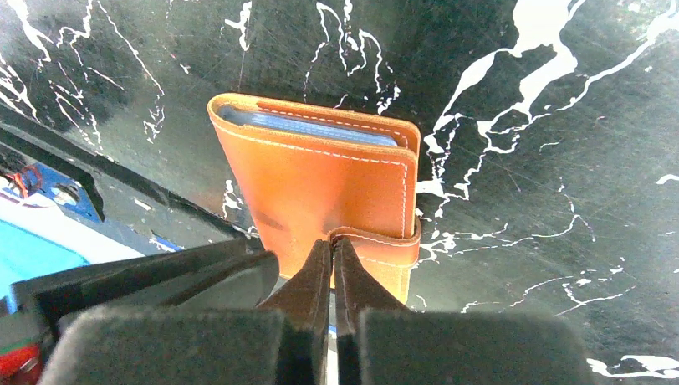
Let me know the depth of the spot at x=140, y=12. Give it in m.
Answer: 0.120 metres or so.
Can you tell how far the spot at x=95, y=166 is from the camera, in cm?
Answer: Depth: 23.9 centimetres.
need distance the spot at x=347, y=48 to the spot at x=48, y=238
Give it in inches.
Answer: Around 20.2 inches.
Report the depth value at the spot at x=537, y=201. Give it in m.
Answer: I'd estimate 0.119 metres.
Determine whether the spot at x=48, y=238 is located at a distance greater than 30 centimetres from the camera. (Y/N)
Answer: Y.
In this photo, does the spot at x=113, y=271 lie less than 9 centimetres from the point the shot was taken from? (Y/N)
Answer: N.
